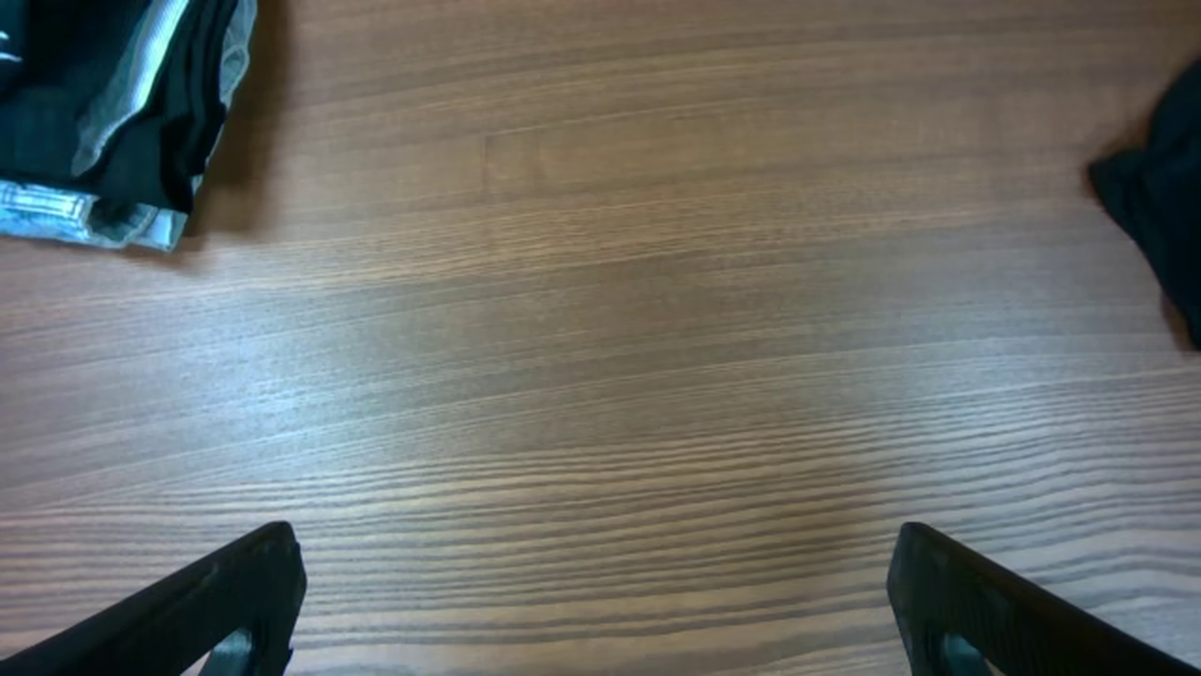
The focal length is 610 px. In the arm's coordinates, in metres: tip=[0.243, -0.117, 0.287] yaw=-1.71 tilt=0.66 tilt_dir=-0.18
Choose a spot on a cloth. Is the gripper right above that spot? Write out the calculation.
Cloth: at (44, 213)
Spot straight below the gripper: (582, 488)
Offset right in the image: about -0.312 m
Offset up in the image: about 0.150 m
Image right, in the arm's axes = (cos(yaw), sin(yaw)) = (cos(-1.71), sin(-1.71)) = (-0.139, -0.990)
Image up, in the arm's axes = (-sin(yaw), cos(yaw)) = (0.990, -0.139)
Move = offset right * image right + offset up * image up = -0.312 * (-0.139, -0.990) + 0.150 * (0.990, -0.139) = (0.192, 0.288) m
Target = tip + move = (0.243, -0.117) + (0.192, 0.288) = (0.435, 0.171) m
Distance to move = sqrt(0.192^2 + 0.288^2) = 0.346 m
Lined up (within 0.02 m)? 0.346 >= 0.02, so no
